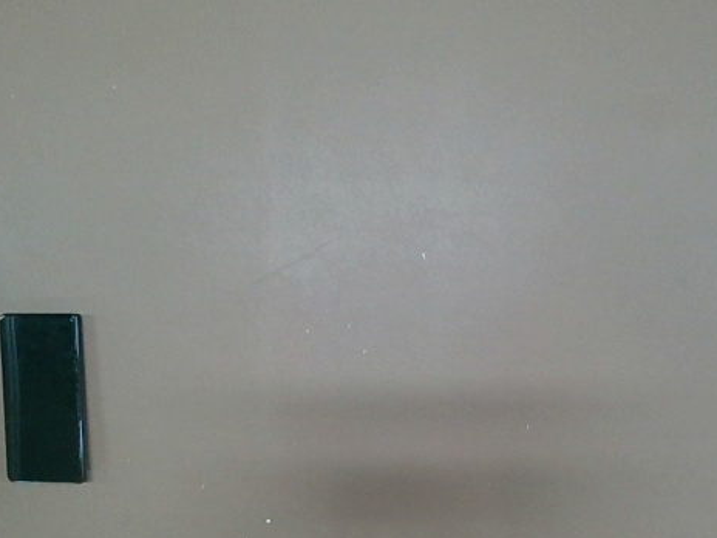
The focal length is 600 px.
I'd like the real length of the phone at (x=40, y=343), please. 15.5 centimetres
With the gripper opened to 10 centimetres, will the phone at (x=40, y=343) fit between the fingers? Yep
